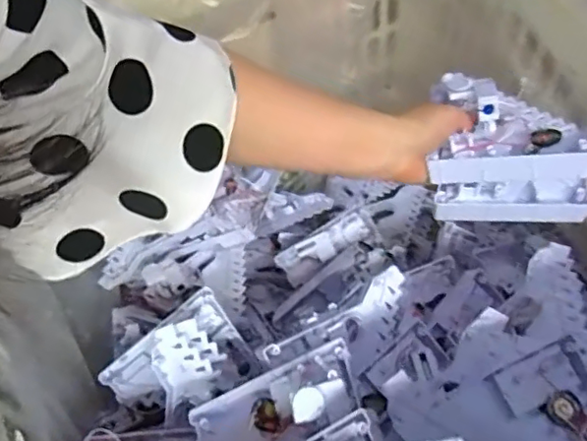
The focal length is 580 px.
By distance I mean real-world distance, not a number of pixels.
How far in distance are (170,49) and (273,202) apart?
1.650 feet

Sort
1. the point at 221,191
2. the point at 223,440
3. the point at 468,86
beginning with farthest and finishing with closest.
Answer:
the point at 221,191, the point at 468,86, the point at 223,440

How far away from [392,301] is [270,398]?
0.16 meters

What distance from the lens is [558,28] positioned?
555mm

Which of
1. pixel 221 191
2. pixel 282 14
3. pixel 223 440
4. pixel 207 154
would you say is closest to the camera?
pixel 207 154

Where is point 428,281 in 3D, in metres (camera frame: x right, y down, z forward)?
(0.144, 0.065, 0.615)

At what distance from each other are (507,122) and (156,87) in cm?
32.0

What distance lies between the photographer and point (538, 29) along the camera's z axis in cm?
58.1

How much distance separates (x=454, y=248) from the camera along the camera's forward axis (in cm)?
69.0

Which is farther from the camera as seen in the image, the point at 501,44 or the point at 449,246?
the point at 449,246

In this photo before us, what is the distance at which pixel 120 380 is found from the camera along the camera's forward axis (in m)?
0.58

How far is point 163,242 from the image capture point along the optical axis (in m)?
0.72

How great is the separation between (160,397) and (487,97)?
42.1 centimetres

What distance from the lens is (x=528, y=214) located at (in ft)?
1.68

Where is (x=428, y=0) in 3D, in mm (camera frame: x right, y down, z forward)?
(173, -283, 740)

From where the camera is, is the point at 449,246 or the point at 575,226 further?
the point at 449,246

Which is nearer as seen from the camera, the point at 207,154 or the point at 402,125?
the point at 207,154

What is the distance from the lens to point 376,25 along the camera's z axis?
0.77m

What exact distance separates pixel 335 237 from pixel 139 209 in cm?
38.5

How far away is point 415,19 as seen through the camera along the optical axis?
0.79 m

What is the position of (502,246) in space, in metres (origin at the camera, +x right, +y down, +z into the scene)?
(0.243, 0.030, 0.664)

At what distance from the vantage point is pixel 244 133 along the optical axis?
41.0 cm

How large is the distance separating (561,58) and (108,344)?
57.4 cm
